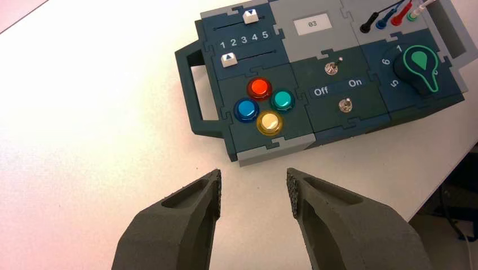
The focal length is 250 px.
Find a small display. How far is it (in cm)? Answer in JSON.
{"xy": [313, 23], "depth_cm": 34.2}
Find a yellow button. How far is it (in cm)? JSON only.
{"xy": [269, 122], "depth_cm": 30.3}
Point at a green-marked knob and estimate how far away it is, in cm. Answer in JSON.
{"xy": [419, 67], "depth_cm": 29.8}
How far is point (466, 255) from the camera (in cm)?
49.3
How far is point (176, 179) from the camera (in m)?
0.388
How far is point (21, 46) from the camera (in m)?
0.448
